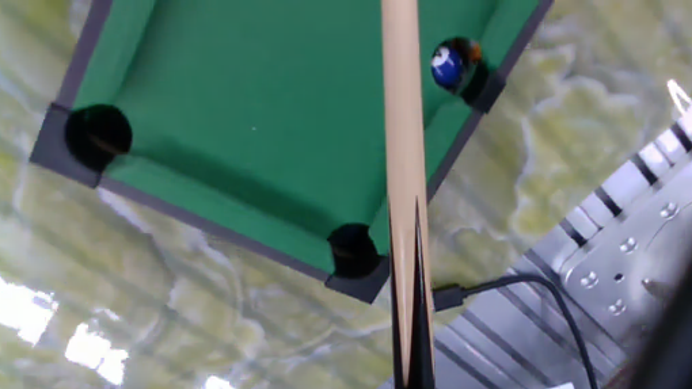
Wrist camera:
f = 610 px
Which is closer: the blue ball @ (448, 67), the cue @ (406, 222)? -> cue
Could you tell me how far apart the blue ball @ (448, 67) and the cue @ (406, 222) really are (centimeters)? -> 26.7
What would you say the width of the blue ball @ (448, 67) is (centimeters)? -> 2.3
